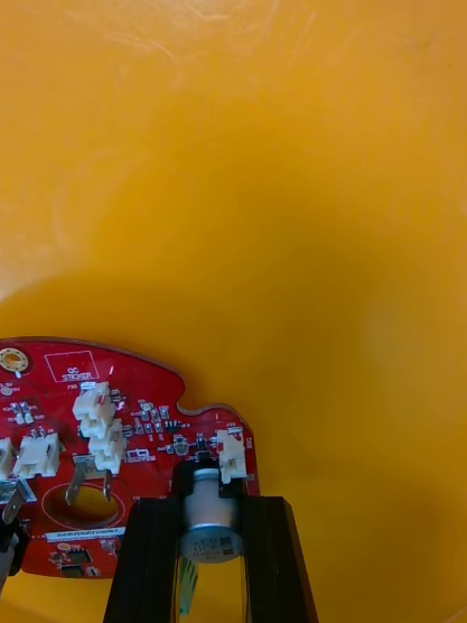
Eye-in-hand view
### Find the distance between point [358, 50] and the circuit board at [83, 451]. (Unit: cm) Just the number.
9.9

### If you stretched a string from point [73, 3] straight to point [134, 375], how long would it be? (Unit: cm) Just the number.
6.9

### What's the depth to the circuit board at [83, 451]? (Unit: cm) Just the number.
9.9

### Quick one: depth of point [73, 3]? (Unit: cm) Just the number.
7.4

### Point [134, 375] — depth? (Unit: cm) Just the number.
8.9

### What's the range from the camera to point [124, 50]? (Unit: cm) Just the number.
7.7

